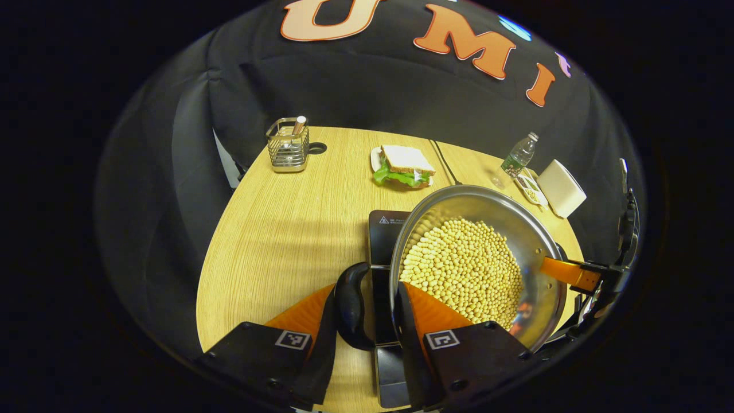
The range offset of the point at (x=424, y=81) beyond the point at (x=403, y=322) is 30 cm.
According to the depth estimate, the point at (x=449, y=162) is 42 cm from the camera.
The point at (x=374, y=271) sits 14 cm from the camera.
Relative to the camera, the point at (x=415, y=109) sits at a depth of 45 cm.
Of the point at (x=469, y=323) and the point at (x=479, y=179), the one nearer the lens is the point at (x=469, y=323).
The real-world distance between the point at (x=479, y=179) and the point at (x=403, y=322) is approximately 43 cm.
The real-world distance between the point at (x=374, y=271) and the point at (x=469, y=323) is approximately 9 cm.
